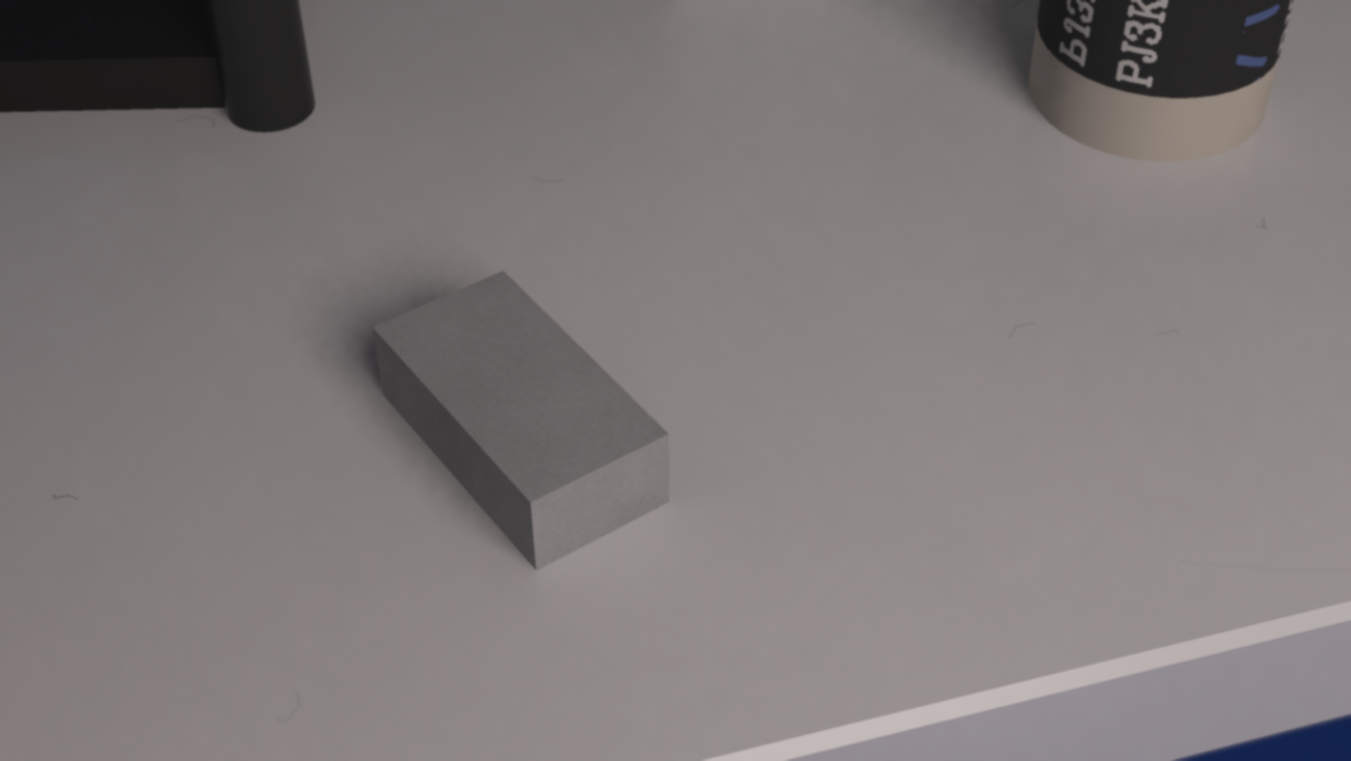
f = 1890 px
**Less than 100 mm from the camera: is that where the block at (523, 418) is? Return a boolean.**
false

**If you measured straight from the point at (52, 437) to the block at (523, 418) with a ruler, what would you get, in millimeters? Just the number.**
83

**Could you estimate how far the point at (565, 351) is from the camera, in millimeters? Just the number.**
310

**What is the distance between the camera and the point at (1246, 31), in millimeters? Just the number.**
356

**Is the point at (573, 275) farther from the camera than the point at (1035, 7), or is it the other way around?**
point at (1035, 7)

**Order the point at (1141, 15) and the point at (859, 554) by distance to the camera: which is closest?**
point at (859, 554)

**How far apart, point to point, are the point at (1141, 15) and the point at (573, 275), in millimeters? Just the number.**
117

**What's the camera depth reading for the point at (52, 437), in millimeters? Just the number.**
318

